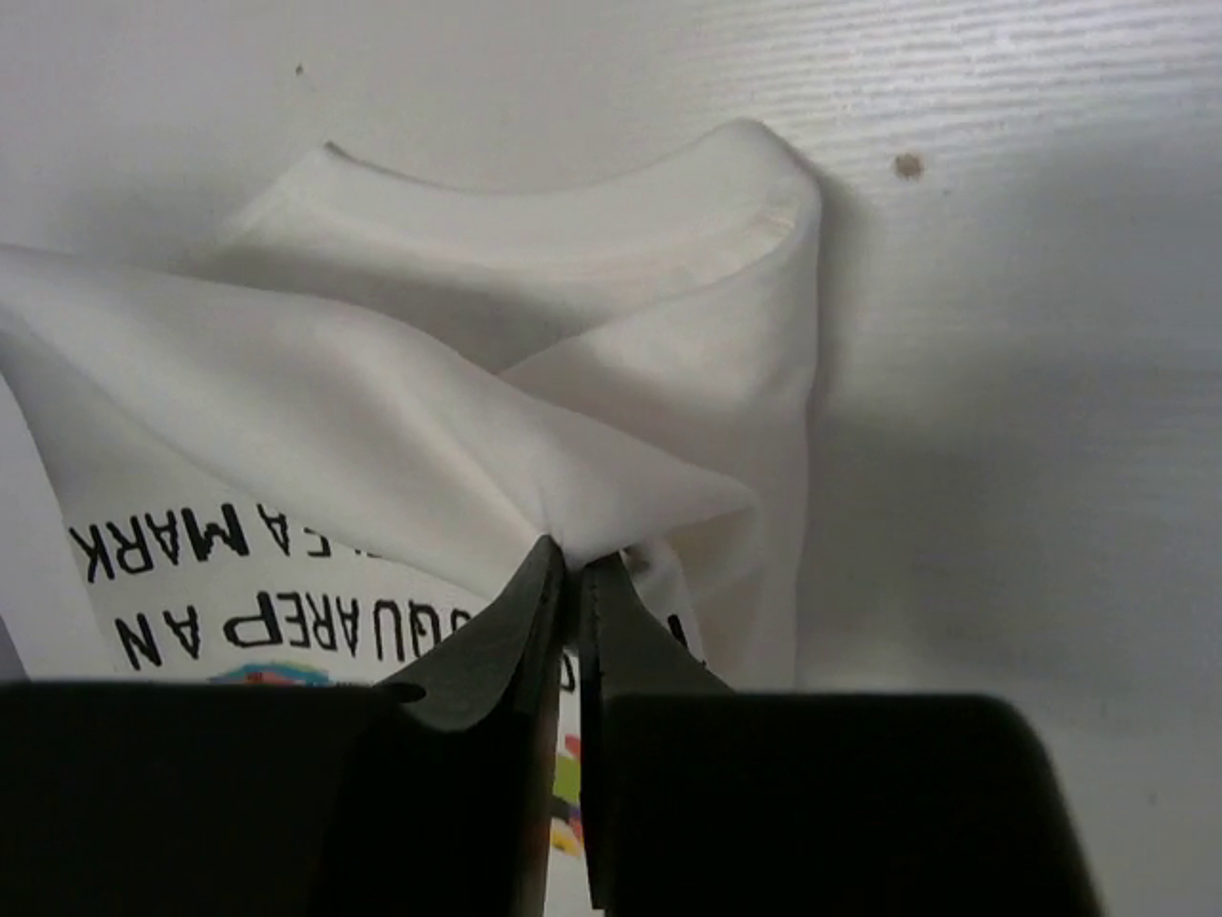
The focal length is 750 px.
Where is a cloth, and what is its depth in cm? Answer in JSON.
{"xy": [312, 453], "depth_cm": 17.7}
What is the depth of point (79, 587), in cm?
52.0
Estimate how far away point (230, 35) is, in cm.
26.7
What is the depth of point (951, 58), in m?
0.165
